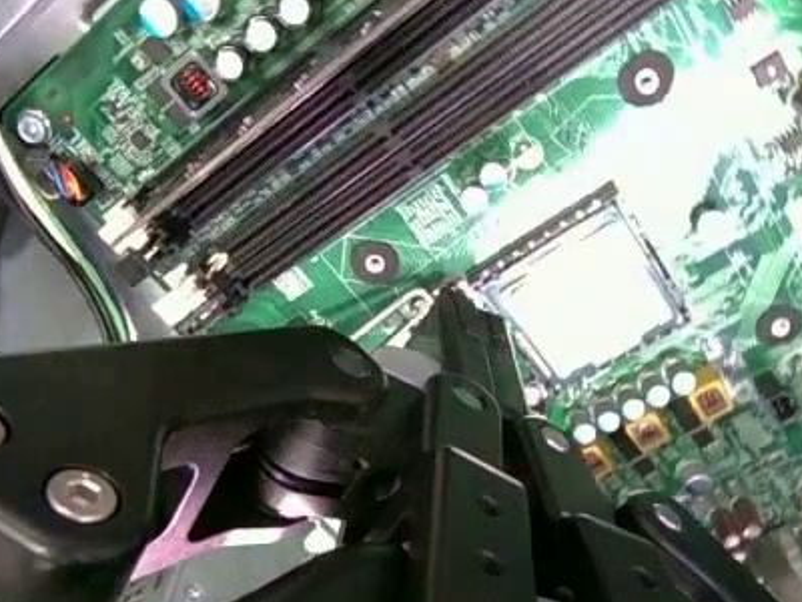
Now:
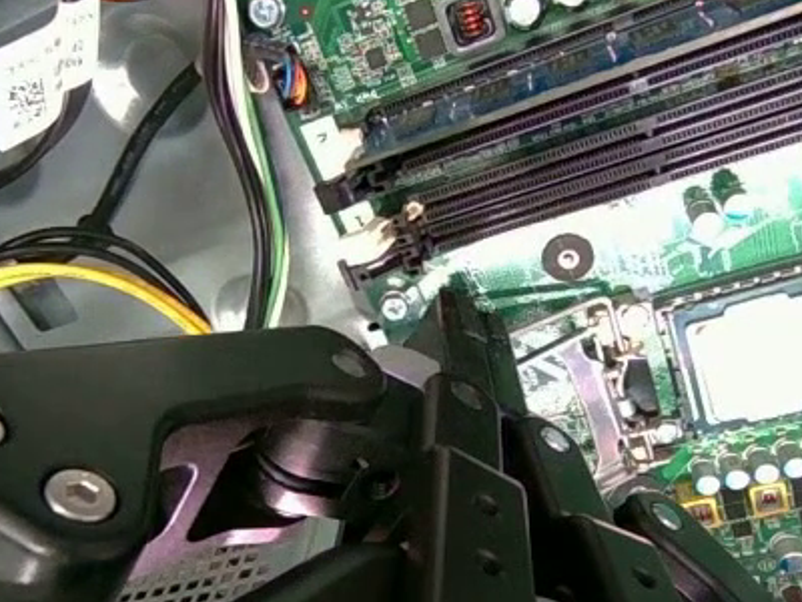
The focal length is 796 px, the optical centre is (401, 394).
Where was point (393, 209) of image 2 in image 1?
[199, 265]
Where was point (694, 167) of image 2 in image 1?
[440, 152]
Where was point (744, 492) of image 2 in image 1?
[622, 432]
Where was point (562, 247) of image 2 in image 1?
[365, 254]
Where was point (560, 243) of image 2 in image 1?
[362, 251]
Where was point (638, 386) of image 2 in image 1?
hidden
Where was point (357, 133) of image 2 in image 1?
[131, 208]
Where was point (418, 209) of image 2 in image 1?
[222, 258]
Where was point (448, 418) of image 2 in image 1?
on the gripper
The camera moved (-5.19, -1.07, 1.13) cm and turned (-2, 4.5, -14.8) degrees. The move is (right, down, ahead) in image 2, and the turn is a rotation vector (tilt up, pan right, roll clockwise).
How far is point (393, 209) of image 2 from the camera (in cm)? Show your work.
In image 1: (199, 265)
Lens distortion: small
Without the rotation = (199, 265) rotated by (2, -4.5, 14.8) degrees = (175, 176)
Shift in x = 175 − 393 = -218 px
Pixels from centre = 175 − 401 = -226 px
Depth = (focal length × move right − pixels from centre × move ahead) ÷ shift = (796 × (-5.19) − (-226) × 1.13) ÷ (-218) = (-4131.24 − (-255.38)) ÷ (-218) = -3875.86 ÷ (-218) = 17.8 cm
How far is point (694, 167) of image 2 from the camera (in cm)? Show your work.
In image 1: (440, 152)
Lens distortion: small
Without the rotation = (440, 152) rotated by (2, -4.5, 14.8) degrees = (443, 133)
Shift in x = 443 − 694 = -251 px
Pixels from centre = 443 − 401 = 42 px
Depth = (focal length × move right − pixels from centre × move ahead) ÷ shift = (796 × (-5.19) − 42 × 1.13) ÷ (-251) = (-4131.24 − 47.46) ÷ (-251) = -4178.7 ÷ (-251) = 16.6 cm
